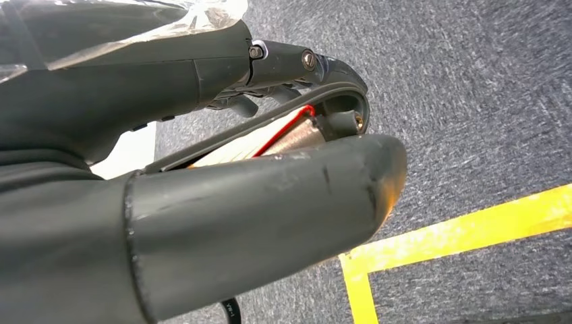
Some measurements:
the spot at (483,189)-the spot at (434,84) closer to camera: The spot at (483,189).
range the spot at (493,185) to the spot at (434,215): 10.9 cm.
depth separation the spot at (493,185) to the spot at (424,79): 12.4 cm.
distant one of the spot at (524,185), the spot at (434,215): The spot at (434,215).
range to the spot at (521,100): 48.3 cm.
